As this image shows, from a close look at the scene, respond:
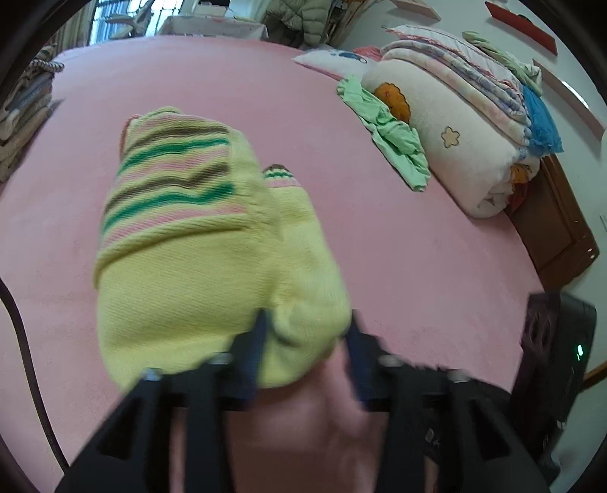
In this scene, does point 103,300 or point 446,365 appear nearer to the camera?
point 103,300

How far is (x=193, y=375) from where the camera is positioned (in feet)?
0.207

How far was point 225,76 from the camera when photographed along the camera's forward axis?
424mm

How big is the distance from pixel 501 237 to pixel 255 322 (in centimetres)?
103.0

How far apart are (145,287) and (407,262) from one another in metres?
0.303

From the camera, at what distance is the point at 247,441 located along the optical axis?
4.77 inches

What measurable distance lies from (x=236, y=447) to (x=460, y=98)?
2.806 ft

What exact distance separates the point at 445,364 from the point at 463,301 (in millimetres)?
136

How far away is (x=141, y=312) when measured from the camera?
0.081 metres

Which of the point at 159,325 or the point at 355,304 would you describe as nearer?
the point at 159,325

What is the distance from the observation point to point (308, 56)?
77.7 cm

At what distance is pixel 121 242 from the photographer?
0.286ft

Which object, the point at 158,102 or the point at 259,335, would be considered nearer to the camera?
the point at 259,335

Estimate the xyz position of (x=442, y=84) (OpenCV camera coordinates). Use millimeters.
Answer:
(437, -543, 480)

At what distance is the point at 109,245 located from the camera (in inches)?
3.40

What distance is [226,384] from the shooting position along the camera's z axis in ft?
0.209

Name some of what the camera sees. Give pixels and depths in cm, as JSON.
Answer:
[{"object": "small yellow knit sweater", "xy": [197, 265], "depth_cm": 9.8}, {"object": "crumpled green garment", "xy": [390, 132], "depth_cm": 52.3}, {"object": "pink bed", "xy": [398, 247], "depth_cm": 31.2}]

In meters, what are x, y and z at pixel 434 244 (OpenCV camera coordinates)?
(0.232, -0.024, 0.367)
